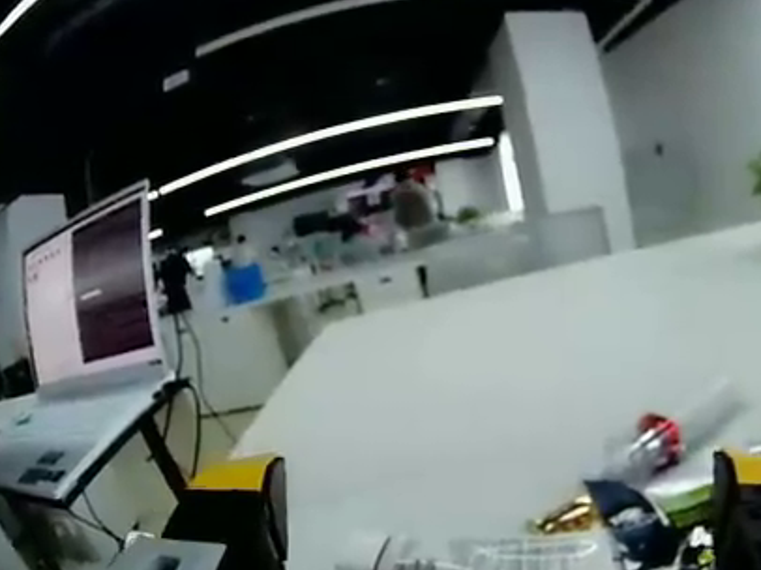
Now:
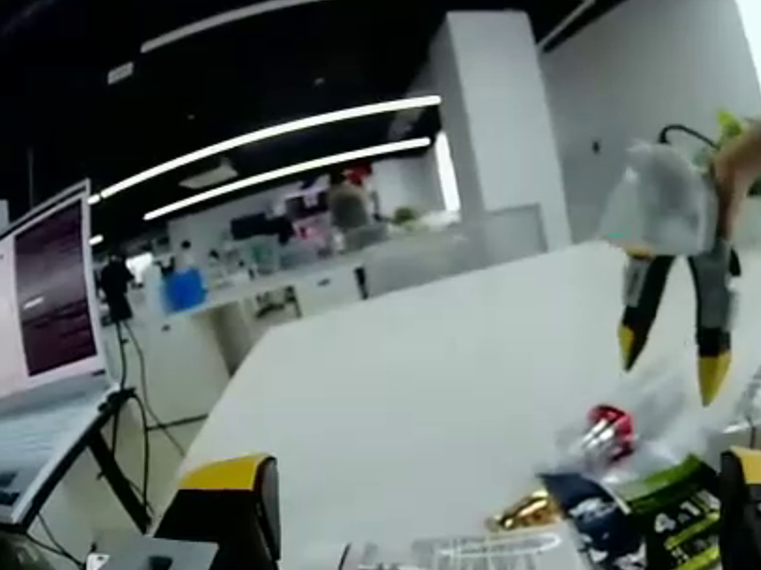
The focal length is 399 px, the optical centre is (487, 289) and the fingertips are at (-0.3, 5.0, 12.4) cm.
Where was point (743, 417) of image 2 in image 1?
out of view
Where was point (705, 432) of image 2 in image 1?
[752, 446]
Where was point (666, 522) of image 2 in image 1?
[702, 536]
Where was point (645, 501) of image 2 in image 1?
[685, 514]
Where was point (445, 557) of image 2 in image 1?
[481, 556]
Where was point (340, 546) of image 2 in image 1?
[380, 539]
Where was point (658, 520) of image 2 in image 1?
[695, 534]
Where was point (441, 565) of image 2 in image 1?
[476, 564]
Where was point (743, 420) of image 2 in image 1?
out of view
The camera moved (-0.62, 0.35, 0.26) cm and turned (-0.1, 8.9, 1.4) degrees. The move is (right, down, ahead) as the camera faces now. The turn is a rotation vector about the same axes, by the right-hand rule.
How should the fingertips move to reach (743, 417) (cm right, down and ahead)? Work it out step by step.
Same point in image 1: out of view, so can't triangulate
Depth by eye ≈ 25.6 cm
Right of the camera ≈ 20.2 cm
Down from the camera ≈ 10.0 cm
Offset = (right, down, depth) - fingertips = (20.2, 10.0, 25.6) - (-0.3, 5.0, 12.4) = (20.5, 5.0, 13.2) cm
Would the fingertips close on that exact spot? no
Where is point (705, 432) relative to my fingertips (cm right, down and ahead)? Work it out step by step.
Same point in image 1: (752, 446)
Lens distortion: too large to triangulate
Depth by eye ≈ 26.8 cm
Right of the camera ≈ 17.3 cm
Down from the camera ≈ 11.3 cm
Offset = (right, down, depth) - fingertips = (17.3, 11.3, 26.8) - (-0.3, 5.0, 12.4) = (17.6, 6.3, 14.4) cm
Would the fingertips close on that exact spot? no
